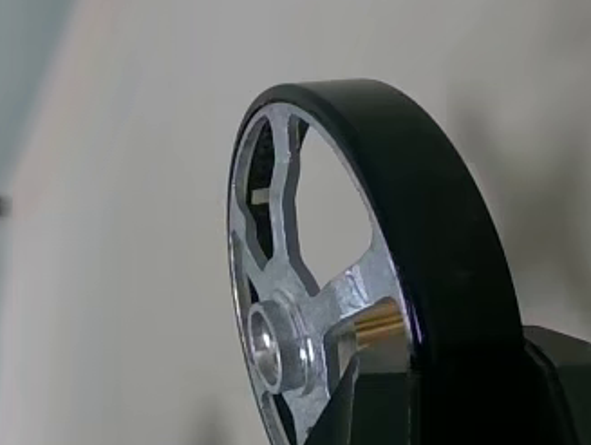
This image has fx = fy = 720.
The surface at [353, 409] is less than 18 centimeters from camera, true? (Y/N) Y
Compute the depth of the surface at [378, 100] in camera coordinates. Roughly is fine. 10 centimeters
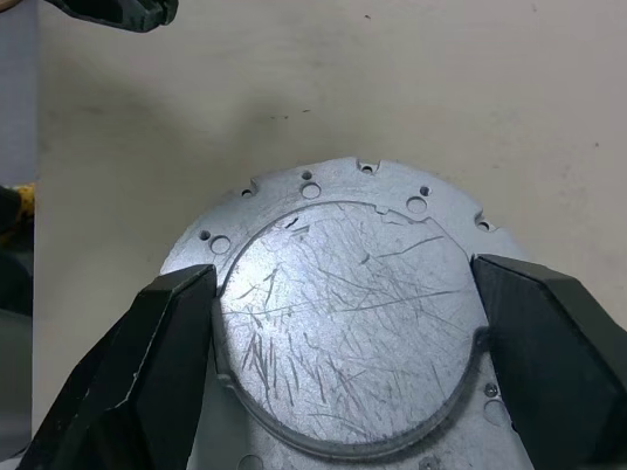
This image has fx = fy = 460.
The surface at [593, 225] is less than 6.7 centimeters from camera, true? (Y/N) N
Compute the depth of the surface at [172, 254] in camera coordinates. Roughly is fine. 11 centimeters
